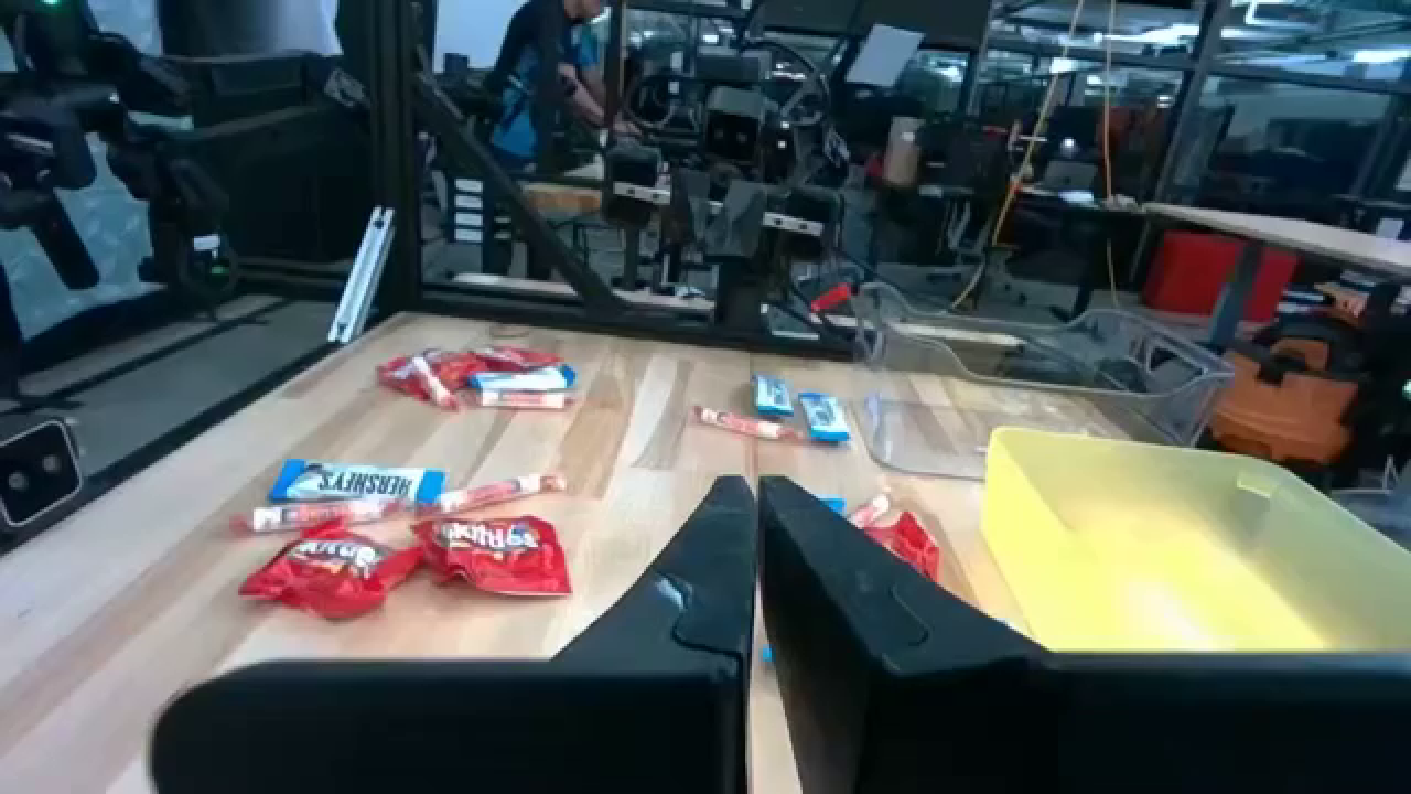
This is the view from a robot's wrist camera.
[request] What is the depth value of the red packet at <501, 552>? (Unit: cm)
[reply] 37.3 cm
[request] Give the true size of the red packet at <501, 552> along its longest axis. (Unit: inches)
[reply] 2.7 in
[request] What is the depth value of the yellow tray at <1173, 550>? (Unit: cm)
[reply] 46.8 cm
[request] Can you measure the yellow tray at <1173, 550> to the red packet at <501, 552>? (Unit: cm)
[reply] 42.5 cm
